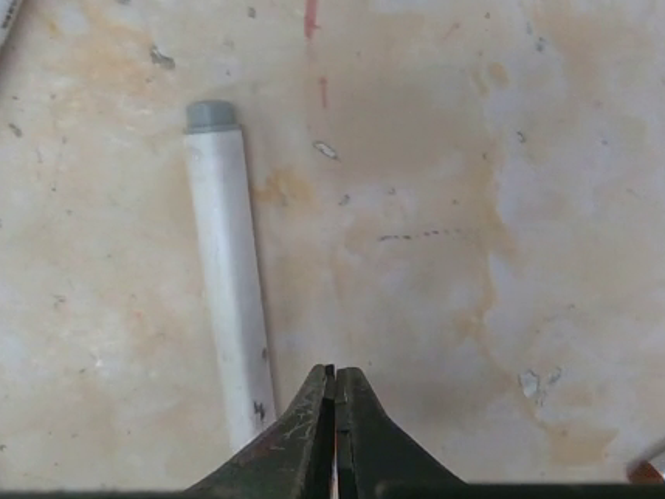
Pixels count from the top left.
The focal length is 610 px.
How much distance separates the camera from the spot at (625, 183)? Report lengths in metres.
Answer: Roughly 0.158 m.
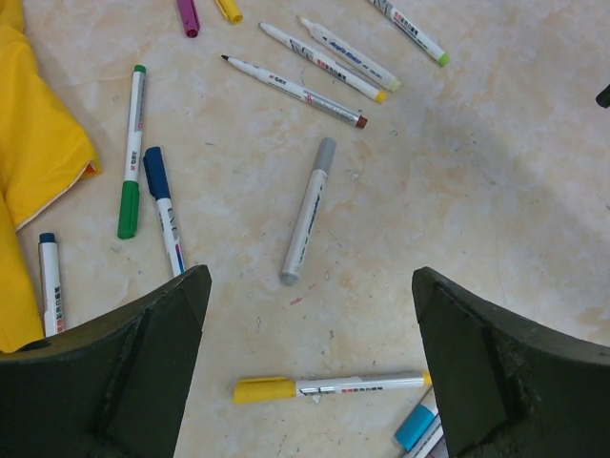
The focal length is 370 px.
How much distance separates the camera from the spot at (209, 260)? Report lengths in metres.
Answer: Roughly 0.274 m.
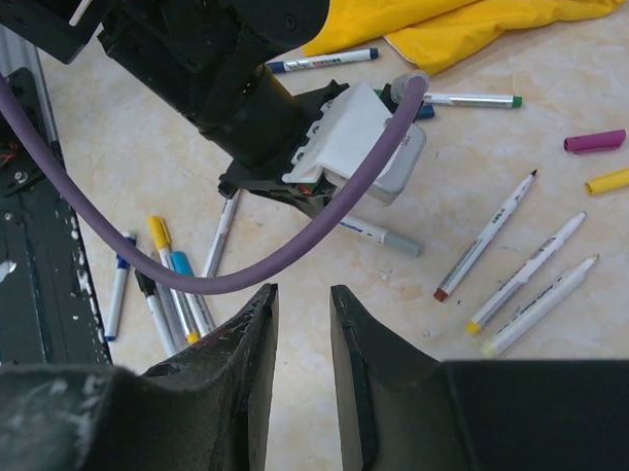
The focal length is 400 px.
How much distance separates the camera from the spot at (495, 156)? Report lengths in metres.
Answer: Roughly 0.347 m.
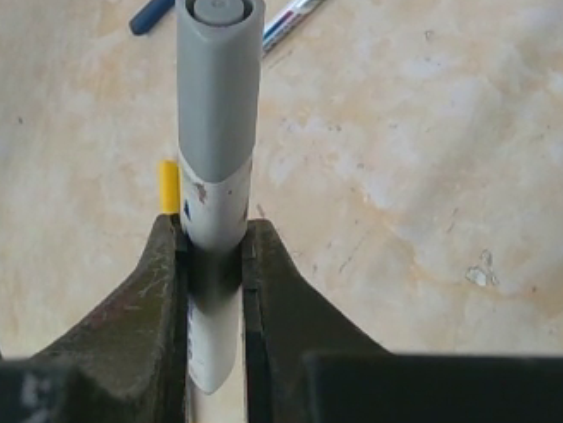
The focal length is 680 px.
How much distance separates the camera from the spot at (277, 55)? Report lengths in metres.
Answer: Roughly 0.327 m.
